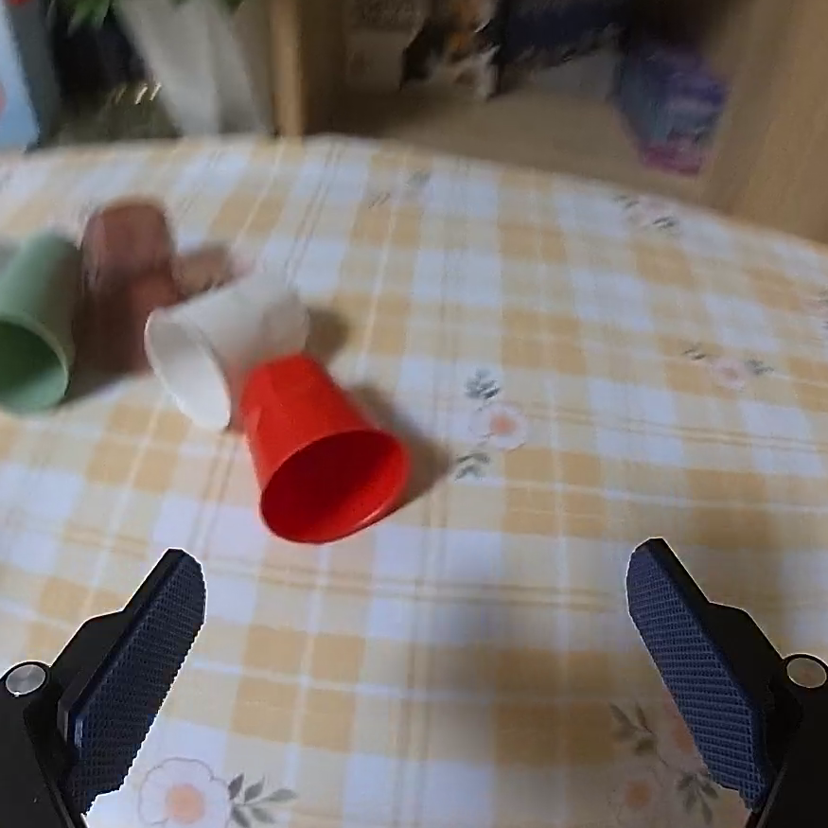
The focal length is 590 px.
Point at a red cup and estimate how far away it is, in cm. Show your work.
Pixel: (333, 473)
Opposite edges: (308, 357), (345, 535)
Apparent size = √((345 − 308)² + (535 − 357)²) = 182 px
Physical size ≈ 8.2 cm
Distance from the camera = focal length × physical size ÷ apparent size = 590 × 8.2 ÷ 182 = 26.6 cm
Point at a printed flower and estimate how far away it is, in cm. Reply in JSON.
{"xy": [185, 801], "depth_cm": 18.1}
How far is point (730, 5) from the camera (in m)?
0.437
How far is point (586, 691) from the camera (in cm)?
21.8
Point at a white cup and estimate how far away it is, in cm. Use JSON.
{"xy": [249, 315], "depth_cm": 27.3}
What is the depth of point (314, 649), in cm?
22.7
